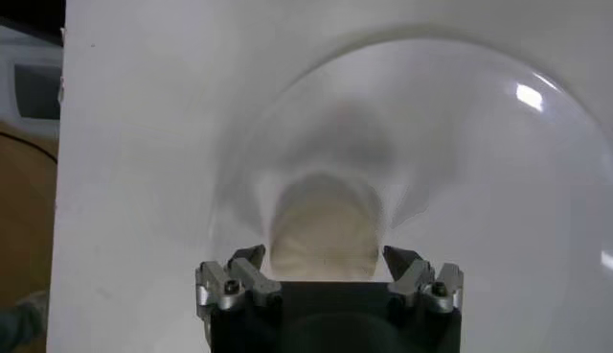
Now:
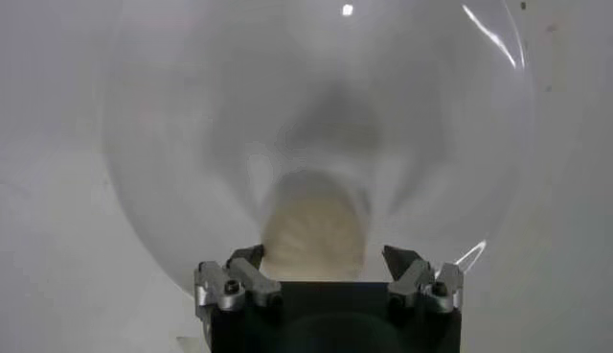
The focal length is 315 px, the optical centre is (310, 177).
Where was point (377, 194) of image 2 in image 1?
[468, 317]
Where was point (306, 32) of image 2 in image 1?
[399, 161]
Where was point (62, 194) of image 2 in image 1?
[165, 310]
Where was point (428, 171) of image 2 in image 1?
[521, 295]
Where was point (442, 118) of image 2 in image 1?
[535, 242]
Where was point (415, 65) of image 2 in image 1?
[507, 191]
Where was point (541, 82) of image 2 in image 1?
out of view
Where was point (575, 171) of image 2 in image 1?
out of view
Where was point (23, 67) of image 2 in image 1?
[141, 195]
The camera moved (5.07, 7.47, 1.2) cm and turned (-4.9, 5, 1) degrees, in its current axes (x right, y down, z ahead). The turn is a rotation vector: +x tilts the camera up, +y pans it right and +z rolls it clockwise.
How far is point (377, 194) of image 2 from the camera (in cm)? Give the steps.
In image 1: (468, 317)
Lens distortion: small
With the camera's turn undone = (468, 317) rotated by (4.9, -5, -1) degrees = (433, 279)
Disparity in y = 279 - 194 = 85 px
Pixels from centre = 279 - 177 = 102 px
Depth = (focal length * move down - pixels from centre * move ahead) / disparity = (315 * 7.47 - 102 * 1.2) / 85 = (2353.05 - 122.4) / 85 = 2230.65 / 85 = 26.2 cm
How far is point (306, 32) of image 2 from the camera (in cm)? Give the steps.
In image 1: (399, 161)
Lens distortion: small
With the camera's turn undone = (399, 161) rotated by (4.9, -5, -1) degrees = (370, 133)
Disparity in y = 133 - 32 = 101 px
Pixels from centre = 133 - 177 = -44 px
Depth = (focal length * move down - pixels from centre * move ahead) / disparity = (315 * 7.47 - (-44) * 1.2) / 101 = (2353.05 - (-52.8)) / 101 = 2405.85 / 101 = 23.8 cm
